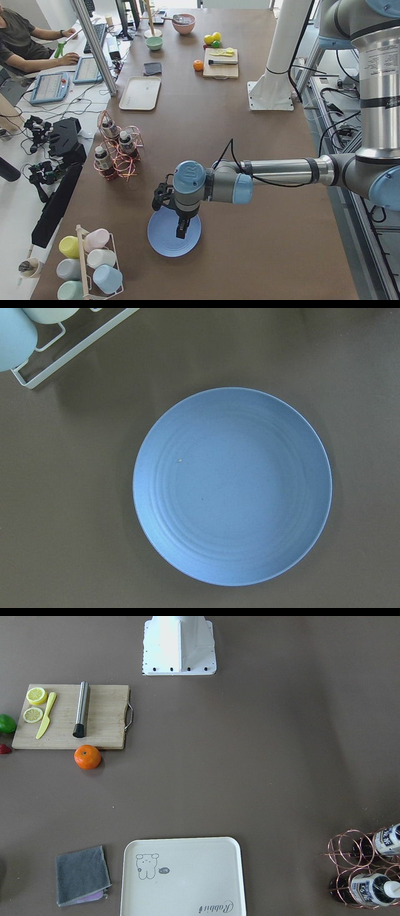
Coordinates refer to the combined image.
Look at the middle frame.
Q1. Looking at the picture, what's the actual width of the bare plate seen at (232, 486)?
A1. 23.0 cm

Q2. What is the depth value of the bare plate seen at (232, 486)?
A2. 35.5 cm

